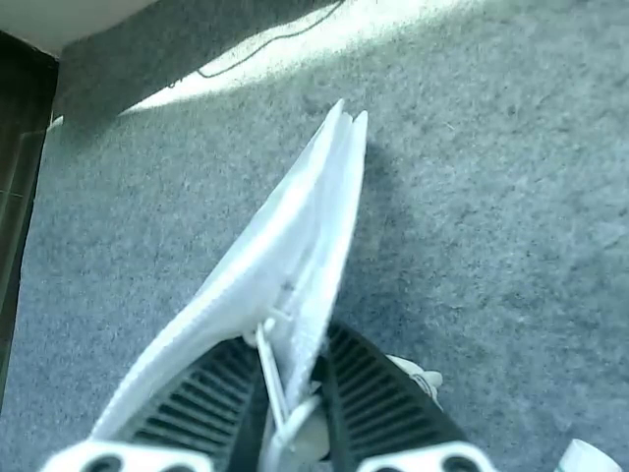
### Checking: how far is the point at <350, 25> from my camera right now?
About 31.6 cm

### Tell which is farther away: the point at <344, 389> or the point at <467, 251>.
The point at <467, 251>

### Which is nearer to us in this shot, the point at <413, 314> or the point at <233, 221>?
The point at <413, 314>

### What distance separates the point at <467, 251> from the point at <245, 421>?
About 17.3 cm

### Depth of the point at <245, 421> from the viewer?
About 9.2 cm

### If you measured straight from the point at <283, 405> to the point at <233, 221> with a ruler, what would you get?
About 25.4 cm

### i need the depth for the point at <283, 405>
About 10.5 cm

